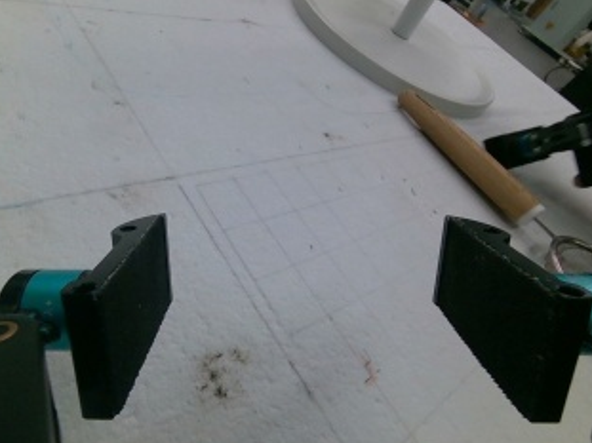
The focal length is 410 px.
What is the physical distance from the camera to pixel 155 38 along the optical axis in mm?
226

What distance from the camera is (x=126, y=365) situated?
0.238ft

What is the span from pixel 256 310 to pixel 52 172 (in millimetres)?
88

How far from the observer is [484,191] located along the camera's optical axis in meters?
0.28

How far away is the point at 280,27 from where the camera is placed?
312 mm

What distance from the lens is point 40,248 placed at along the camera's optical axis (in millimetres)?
123

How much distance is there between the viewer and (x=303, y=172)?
8.25 inches

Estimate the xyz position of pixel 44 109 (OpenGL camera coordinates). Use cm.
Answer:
(-10.1, 4.5, -15.9)

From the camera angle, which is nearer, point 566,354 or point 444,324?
point 566,354

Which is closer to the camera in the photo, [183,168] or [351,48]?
[183,168]

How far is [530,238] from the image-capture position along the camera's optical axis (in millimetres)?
274

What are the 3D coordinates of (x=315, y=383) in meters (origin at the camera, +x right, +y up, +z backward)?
(0.006, -0.054, -0.138)

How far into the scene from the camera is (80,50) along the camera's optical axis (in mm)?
192

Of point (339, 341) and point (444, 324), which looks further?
point (444, 324)

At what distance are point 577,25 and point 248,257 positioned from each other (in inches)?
166.56

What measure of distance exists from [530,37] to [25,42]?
425.7 centimetres

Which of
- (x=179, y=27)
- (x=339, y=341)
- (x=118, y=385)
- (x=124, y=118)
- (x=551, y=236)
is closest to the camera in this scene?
(x=118, y=385)

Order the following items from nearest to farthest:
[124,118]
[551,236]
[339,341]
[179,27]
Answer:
[339,341] < [124,118] < [179,27] < [551,236]

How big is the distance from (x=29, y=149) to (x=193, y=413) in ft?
0.36

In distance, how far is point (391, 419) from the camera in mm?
142

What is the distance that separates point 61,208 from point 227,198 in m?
0.06

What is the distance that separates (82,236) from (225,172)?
70 millimetres

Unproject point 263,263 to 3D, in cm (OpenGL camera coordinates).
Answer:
(-1.3, -1.6, -16.0)
